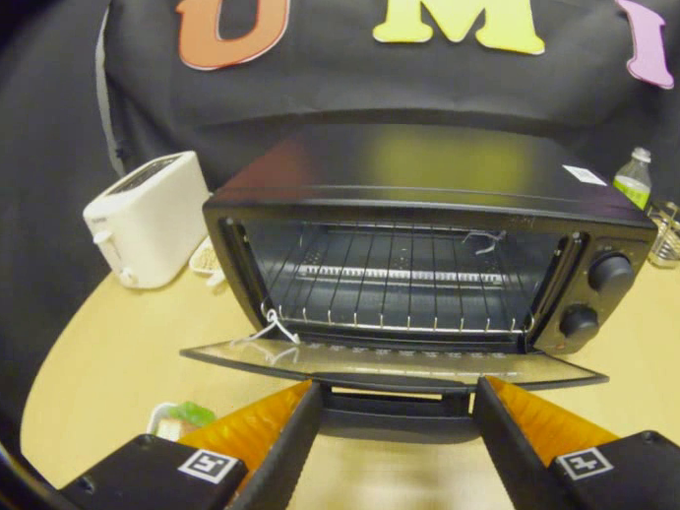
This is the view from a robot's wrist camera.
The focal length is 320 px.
Does the gap between the lens and the bottle at (633, 177) exceed 16 centimetres? Return a boolean. Answer: True
Which is closer to where the photo was taken from, the white toaster at (149, 219) or the spot at pixel (555, 348)? Answer: The spot at pixel (555, 348)
Could you estimate how far the spot at pixel (452, 153) is from the camera? Answer: 25.7 centimetres
Which is closer to the camera if you compare the spot at pixel (538, 436) and the spot at pixel (190, 405)? Answer: The spot at pixel (538, 436)
How far into the scene is the spot at pixel (451, 185), counting from the camera? Answer: 19.9 centimetres
I want to know how far the spot at pixel (587, 365) is from the camera. Answer: 25.2 centimetres
What's the distance from my viewpoint to the spot at pixel (590, 361)? Answer: 25.5 centimetres
If you measured straight from the white toaster at (149, 219) to the bottle at (633, 177) with a ruler, what would you get? Answer: 67.7 centimetres
